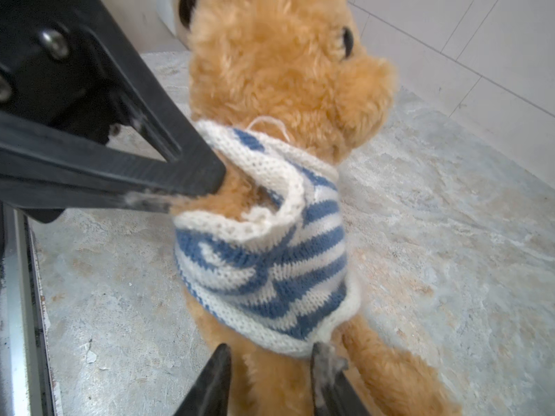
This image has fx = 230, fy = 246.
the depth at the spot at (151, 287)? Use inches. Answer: 7.9 in
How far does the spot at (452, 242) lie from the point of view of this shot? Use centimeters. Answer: 30.7 cm
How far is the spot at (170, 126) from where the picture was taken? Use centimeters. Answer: 8.0 cm
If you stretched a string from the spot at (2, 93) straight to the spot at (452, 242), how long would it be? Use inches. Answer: 15.4 in
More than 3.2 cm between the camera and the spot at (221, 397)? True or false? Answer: true
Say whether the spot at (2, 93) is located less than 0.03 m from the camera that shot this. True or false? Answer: false
